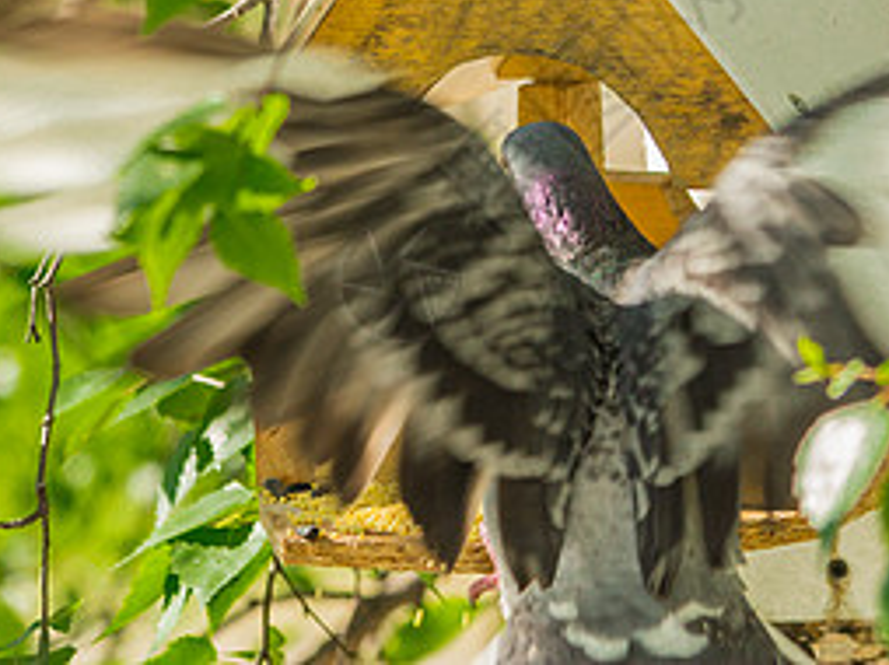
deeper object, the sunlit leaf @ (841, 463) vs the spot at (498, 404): The spot at (498, 404).
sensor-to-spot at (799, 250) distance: 1.37 m.
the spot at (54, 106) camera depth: 1.33 m.
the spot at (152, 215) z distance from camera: 1.17 m.
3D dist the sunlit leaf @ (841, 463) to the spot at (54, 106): 0.40 m.
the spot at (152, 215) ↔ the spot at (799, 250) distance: 0.33 m.
